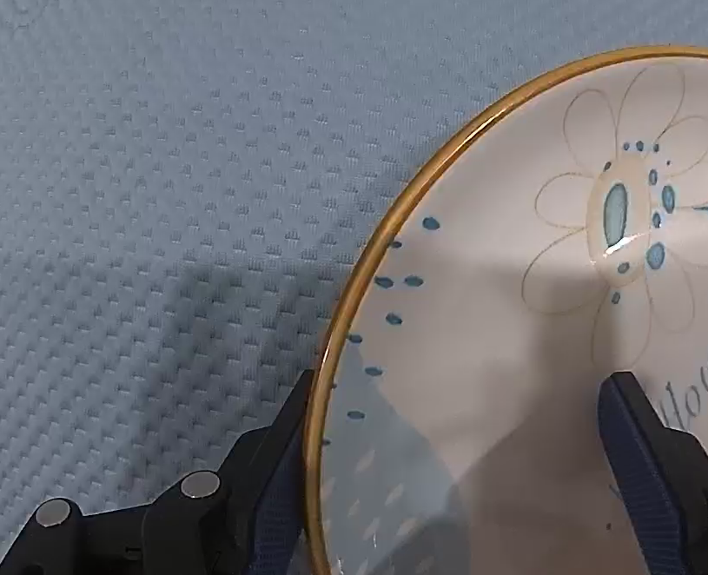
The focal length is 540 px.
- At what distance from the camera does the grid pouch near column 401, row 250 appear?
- I can't spot any grid pouch.
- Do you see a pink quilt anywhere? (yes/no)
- No.
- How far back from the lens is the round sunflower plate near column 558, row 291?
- Estimated at 11 centimeters.
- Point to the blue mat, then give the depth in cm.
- column 148, row 56, 13 centimeters
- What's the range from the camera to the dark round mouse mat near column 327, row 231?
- I can't see the dark round mouse mat here.
